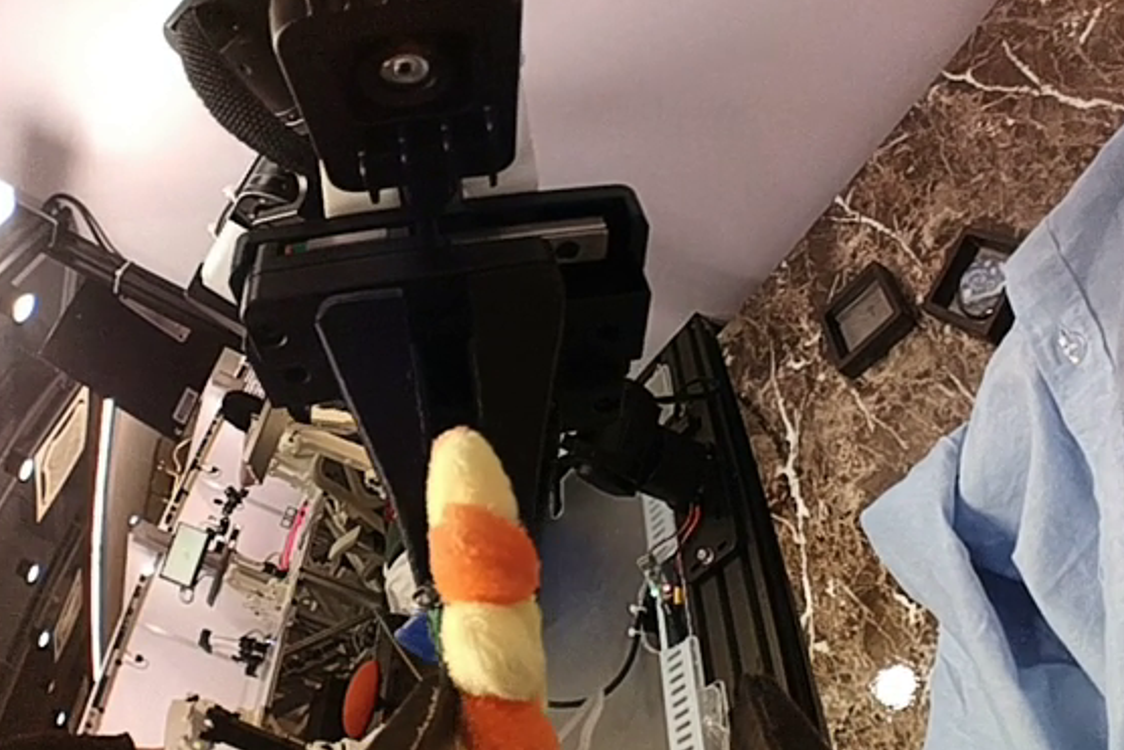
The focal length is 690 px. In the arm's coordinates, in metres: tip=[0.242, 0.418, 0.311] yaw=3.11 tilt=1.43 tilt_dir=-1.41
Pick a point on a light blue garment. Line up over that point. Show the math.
Light blue garment: at (1076, 534)
Spot straight below the gripper: (600, 706)
Error right in the picture: about 0.033 m
Error up in the picture: about 0.089 m
Picture right, in the arm's axes = (cos(yaw), sin(yaw)) = (cos(3.11), sin(3.11)) = (-1.000, 0.032)
Picture up, in the arm's axes = (-sin(yaw), cos(yaw)) = (-0.032, -1.000)
Move = error right * picture right + error up * picture up = 0.033 * (-1.000, 0.032) + 0.089 * (-0.032, -1.000) = (-0.036, -0.088) m
Target = tip + move = (0.242, 0.418) + (-0.036, -0.088) = (0.206, 0.330) m
Length of the move = sqrt((-0.036)^2 + (-0.088)^2) = 0.095 m
Lined up to begin with (within 0.02 m)? 0.095 >= 0.02, so no
